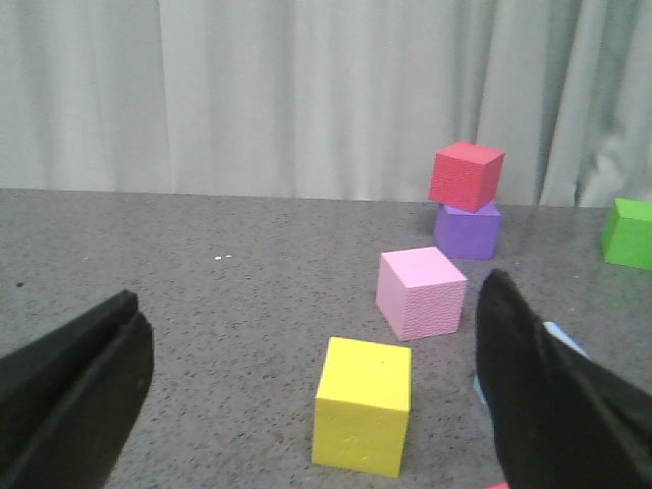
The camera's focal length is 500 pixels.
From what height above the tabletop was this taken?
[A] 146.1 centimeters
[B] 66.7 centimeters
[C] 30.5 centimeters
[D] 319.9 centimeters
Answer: C
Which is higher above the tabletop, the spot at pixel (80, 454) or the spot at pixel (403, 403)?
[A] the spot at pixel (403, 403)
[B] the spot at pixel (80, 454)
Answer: B
